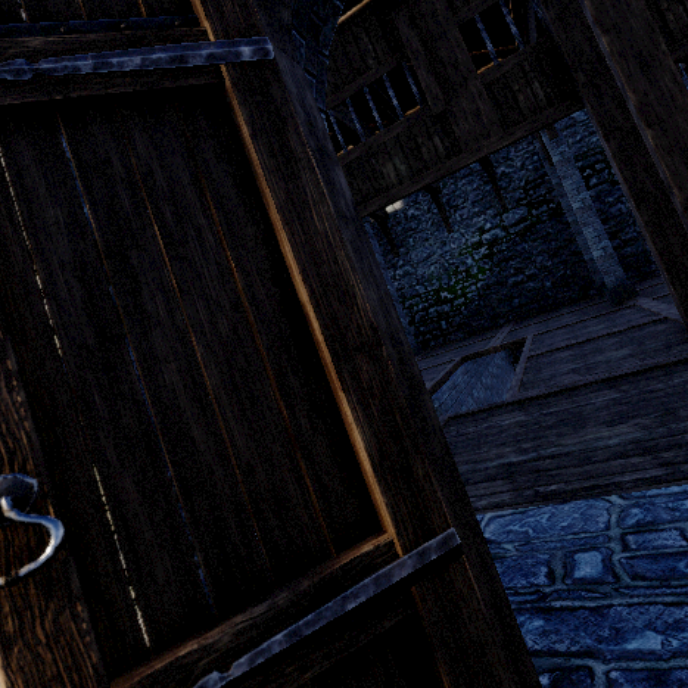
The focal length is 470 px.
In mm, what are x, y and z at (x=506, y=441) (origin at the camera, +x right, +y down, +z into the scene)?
(1354, 802, 4292)

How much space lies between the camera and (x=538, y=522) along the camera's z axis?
2651 mm

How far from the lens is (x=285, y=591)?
2.87 ft

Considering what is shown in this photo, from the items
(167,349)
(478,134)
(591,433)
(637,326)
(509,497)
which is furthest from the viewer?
(637,326)

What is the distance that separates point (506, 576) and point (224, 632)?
1784mm

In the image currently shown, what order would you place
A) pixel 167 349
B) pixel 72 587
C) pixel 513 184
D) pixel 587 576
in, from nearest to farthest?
pixel 72 587 < pixel 167 349 < pixel 587 576 < pixel 513 184

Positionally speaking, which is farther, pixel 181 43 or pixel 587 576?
pixel 587 576

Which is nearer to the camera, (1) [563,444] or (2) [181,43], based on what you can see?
(2) [181,43]

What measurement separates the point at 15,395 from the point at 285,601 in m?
0.58

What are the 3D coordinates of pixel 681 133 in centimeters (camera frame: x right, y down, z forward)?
(271, -174, 403)

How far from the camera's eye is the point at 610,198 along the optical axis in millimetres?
16084

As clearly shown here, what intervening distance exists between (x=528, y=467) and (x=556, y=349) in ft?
16.6

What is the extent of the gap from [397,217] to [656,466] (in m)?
17.1

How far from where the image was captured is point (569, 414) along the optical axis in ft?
14.6

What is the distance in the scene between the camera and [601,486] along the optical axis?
290 cm

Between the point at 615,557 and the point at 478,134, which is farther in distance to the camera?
the point at 478,134

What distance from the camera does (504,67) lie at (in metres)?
6.26

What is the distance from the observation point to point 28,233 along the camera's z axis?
0.79 meters

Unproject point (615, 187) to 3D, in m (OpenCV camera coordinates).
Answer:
(8.79, -5.24, 16.18)

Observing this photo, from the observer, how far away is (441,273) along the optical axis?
18.7 meters

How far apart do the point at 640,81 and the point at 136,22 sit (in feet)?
14.9

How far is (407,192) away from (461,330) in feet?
40.8

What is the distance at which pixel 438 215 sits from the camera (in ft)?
60.5
